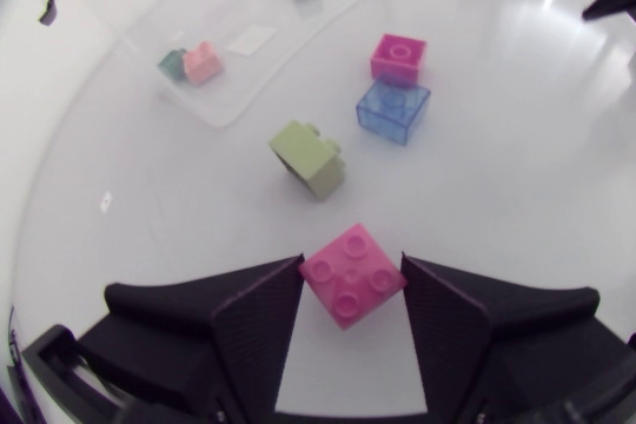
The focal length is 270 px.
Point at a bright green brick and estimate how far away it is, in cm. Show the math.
Pixel: (309, 154)
Edges: (294, 173), (327, 140)
Size in the image = √((327 − 294)² + (173 − 140)²) = 47 px
Real size ≈ 2.2 cm
Depth = focal length × real size / size in the image = 270 × 2.2 / 47 = 12.6 cm
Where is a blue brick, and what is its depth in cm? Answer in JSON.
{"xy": [392, 105], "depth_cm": 13.8}
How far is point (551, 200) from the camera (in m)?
0.129
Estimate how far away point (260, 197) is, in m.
0.151
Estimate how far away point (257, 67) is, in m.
0.194
